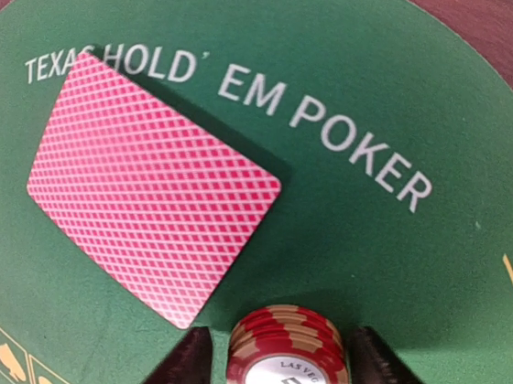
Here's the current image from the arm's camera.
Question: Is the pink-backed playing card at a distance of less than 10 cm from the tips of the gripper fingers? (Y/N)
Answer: Y.

